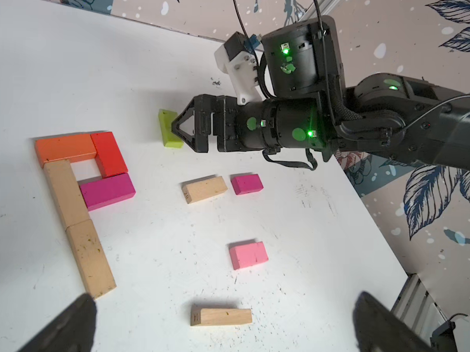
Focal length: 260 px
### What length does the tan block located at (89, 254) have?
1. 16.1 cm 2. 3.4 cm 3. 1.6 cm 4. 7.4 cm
4. 7.4 cm

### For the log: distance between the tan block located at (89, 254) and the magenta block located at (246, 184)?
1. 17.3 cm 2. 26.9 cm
2. 26.9 cm

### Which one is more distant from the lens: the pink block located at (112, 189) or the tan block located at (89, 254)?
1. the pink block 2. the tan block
1. the pink block

